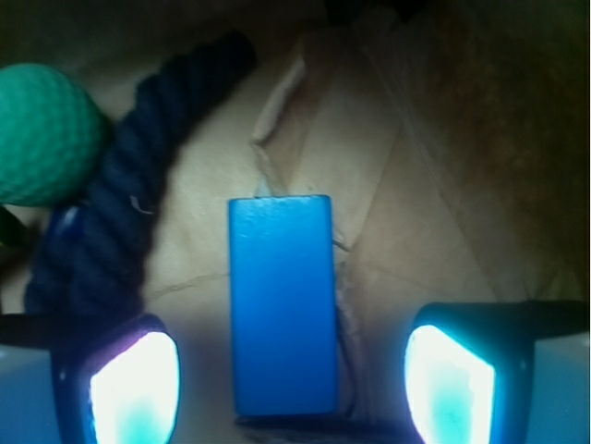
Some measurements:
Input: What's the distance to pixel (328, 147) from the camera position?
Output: Around 10.3 cm
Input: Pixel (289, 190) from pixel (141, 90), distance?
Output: Around 5.4 cm
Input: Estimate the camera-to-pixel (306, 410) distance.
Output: Around 8.2 cm
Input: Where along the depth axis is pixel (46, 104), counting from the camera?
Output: Around 7.2 cm
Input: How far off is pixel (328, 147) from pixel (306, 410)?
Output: Around 8.1 cm
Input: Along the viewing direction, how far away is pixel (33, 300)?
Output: Around 8.2 cm
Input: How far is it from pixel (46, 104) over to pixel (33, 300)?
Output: Around 5.4 cm
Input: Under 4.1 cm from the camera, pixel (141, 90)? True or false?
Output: False
